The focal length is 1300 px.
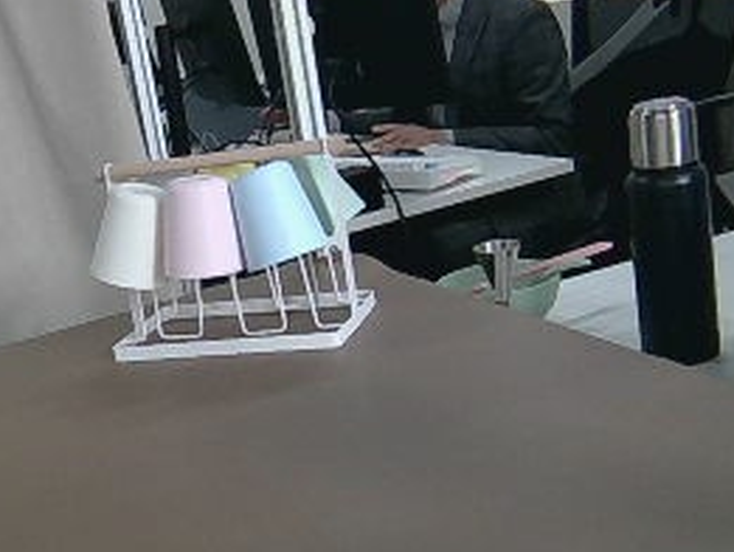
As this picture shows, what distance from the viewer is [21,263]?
6.325 feet

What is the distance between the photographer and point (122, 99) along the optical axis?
6.360 feet

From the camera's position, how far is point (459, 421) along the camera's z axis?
941mm

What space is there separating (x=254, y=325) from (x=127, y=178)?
0.19 meters

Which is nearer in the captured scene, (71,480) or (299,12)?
(71,480)

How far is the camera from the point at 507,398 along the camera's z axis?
972mm

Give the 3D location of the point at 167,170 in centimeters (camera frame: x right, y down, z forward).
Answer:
(-18.9, -10.1, 123.2)

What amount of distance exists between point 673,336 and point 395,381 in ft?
1.15

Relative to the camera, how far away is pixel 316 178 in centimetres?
121.1

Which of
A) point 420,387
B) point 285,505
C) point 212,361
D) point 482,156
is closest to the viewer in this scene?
point 285,505

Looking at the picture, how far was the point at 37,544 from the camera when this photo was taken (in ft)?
2.71

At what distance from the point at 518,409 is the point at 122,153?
1141mm

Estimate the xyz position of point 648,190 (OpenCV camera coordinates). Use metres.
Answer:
(0.252, -0.076, 1.253)

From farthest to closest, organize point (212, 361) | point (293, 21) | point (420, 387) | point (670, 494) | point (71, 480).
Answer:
point (293, 21) > point (212, 361) > point (420, 387) > point (71, 480) > point (670, 494)

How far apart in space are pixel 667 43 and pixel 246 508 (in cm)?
257.7

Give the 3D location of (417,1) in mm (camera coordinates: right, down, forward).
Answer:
(76, -440, 2172)

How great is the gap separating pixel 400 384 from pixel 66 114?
1.05m

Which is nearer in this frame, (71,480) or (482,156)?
(71,480)

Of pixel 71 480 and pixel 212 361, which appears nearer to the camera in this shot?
pixel 71 480

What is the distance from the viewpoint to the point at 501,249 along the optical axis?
4.490 feet

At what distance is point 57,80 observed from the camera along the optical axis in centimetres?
190.2

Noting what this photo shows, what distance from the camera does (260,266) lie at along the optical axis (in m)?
1.14

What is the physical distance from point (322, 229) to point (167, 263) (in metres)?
0.14
